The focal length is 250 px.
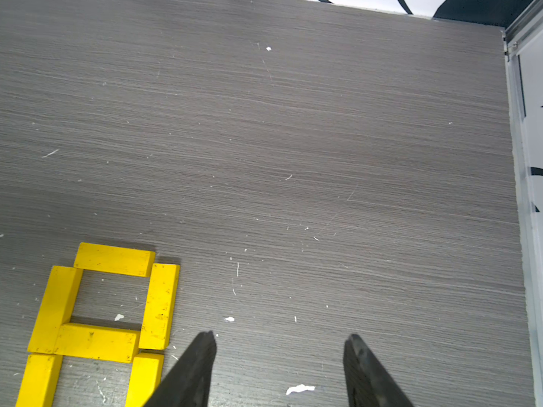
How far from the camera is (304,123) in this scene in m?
0.375

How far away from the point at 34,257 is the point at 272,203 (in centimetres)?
32.1

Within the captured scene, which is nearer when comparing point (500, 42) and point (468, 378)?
point (468, 378)

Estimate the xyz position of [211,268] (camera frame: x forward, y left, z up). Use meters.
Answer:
(0.332, 0.077, -0.078)

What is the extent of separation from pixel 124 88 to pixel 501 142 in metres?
0.586

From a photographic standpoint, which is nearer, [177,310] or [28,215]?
[177,310]

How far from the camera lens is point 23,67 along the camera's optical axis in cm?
43.1

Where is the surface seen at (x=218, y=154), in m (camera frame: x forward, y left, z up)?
(0.371, 0.076, 0.068)

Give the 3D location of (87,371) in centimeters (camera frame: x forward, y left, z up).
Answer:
(31.4, 21.7, -18.7)

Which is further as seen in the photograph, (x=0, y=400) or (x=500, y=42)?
(x=500, y=42)

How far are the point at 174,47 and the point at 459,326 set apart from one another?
0.564 metres

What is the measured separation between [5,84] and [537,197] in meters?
0.848

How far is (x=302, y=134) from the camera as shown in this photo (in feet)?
1.218

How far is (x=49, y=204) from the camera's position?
14.53 inches

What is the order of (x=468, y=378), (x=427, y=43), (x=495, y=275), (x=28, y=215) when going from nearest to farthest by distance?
(x=468, y=378)
(x=495, y=275)
(x=28, y=215)
(x=427, y=43)

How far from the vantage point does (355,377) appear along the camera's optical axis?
7.9 centimetres

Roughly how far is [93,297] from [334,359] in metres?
0.310

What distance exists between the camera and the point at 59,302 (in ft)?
1.053

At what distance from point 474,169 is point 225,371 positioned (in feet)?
1.388

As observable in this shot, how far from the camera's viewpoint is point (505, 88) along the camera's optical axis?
0.374 meters

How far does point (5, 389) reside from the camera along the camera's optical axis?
1.039 feet

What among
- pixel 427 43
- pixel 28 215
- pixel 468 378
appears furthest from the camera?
pixel 427 43

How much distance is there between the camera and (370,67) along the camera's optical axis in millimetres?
396
